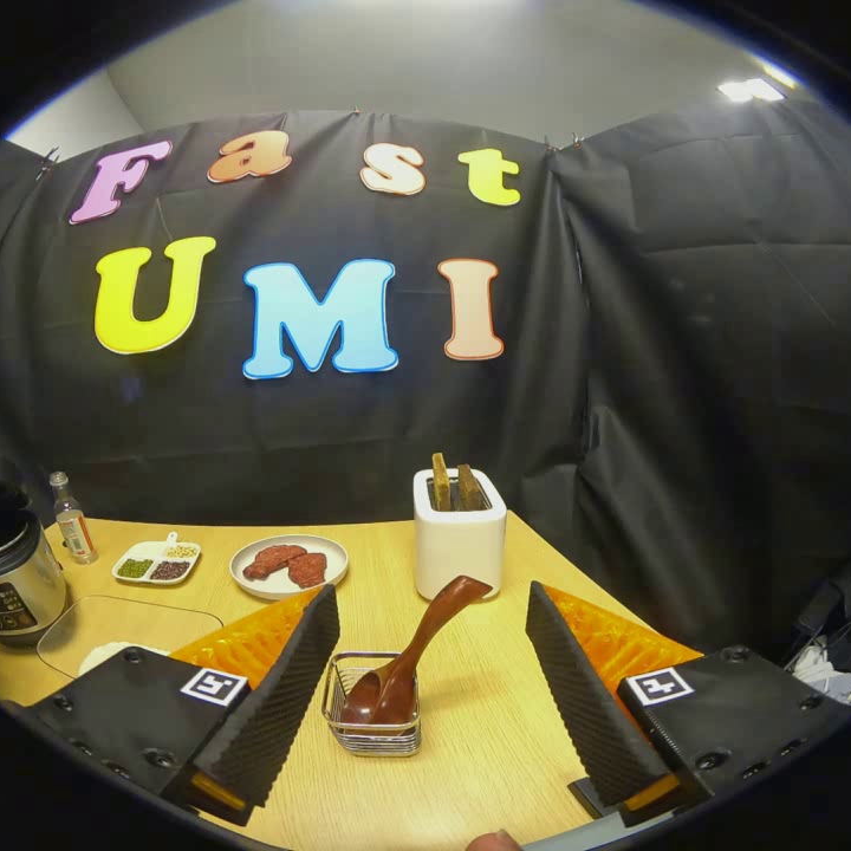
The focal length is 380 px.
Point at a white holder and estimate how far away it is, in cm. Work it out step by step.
Location: (460, 536)
Opposite edges: (416, 534), (504, 533)
Size in pixels = √((504 − 416)² + (534 − 533)²) = 88 px
Physical size ≈ 11.6 cm
Depth = focal length × physical size / size in pixels = 380 × 11.6 / 88 = 50.1 cm
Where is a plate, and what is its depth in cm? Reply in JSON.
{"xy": [275, 586], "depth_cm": 51.5}
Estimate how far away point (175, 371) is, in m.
0.707
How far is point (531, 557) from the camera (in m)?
0.630
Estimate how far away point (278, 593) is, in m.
0.476
